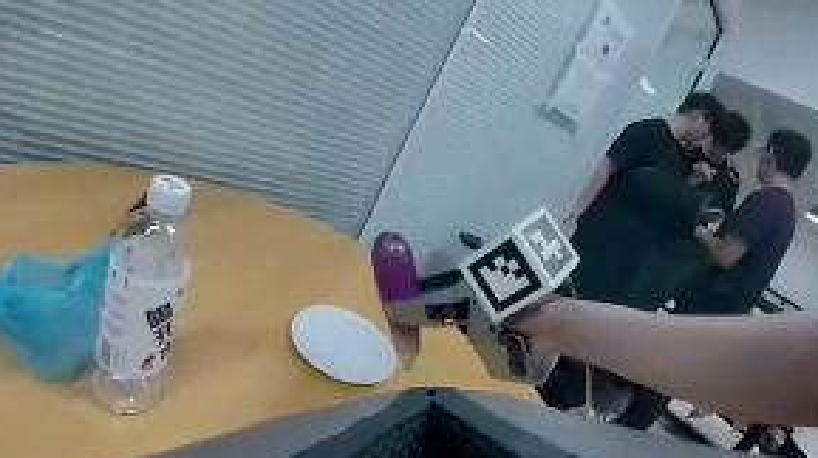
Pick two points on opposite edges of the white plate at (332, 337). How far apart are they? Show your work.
Physical span ≈ 15.6 cm
Opposite edges: (293, 320), (391, 369)
Apparent span = √((391 − 293)² + (369 − 320)²) = 110 px
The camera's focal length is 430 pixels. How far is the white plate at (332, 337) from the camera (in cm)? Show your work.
Distance = focal length × physical span ÷ apparent span = 430 × 15.6 ÷ 110 = 61.0 cm
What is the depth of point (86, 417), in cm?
29.4
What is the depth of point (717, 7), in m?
2.10
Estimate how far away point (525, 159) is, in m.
1.57
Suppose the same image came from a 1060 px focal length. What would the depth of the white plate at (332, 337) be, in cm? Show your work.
Distance = focal length × physical span ÷ apparent span = 1060 × 15.6 ÷ 110 = 150.3 cm
